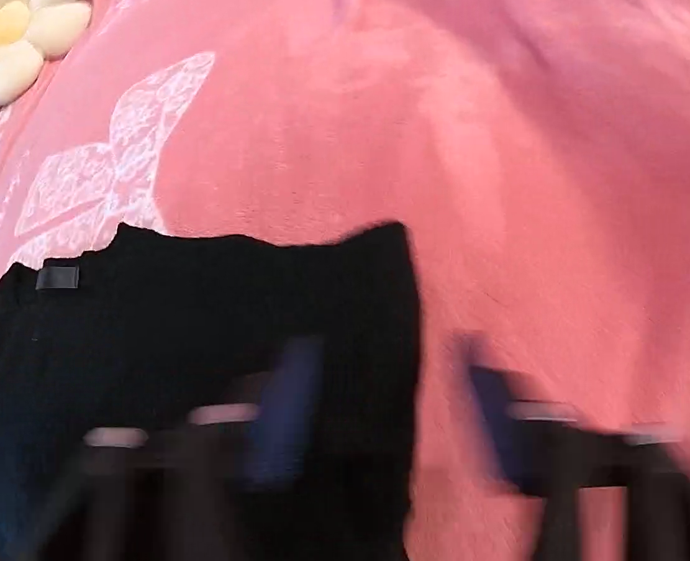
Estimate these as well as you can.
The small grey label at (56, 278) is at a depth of 7.8 in.
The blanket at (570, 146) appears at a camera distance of 7.6 in.
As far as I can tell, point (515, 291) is 6.4 in from the camera.
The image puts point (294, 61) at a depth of 9.8 in.
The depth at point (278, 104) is 9.0 in.
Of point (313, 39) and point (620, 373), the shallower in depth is point (620, 373).
